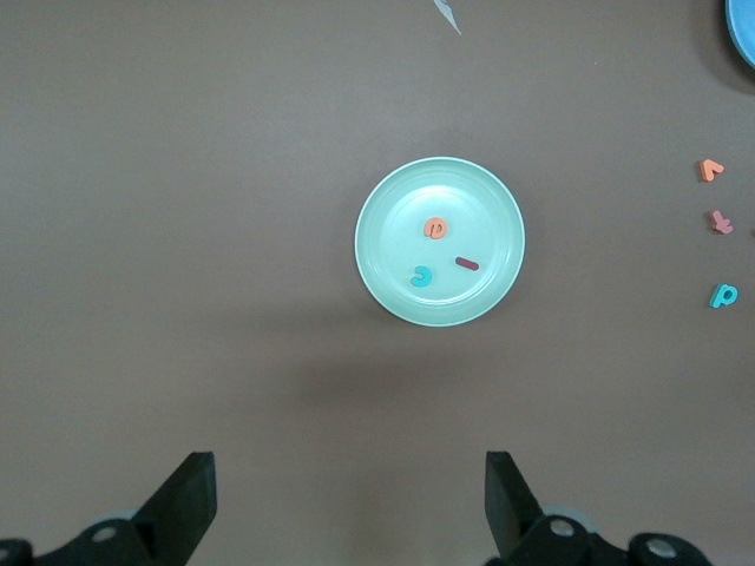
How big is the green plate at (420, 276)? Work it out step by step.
True span ≈ 19.6 cm
Edges: (440, 157), (440, 326)
Span in pixels = 326 - 157 = 169 px
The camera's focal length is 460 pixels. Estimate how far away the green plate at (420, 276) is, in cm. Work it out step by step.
Distance from the camera = focal length × true span / span in pixels = 460 × 19.6 / 169 = 53.3 cm
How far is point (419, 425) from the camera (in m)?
0.59
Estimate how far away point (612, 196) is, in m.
0.55
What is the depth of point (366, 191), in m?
0.54
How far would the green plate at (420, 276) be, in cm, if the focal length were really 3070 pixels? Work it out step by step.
Distance from the camera = focal length × true span / span in pixels = 3070 × 19.6 / 169 = 356.0 cm
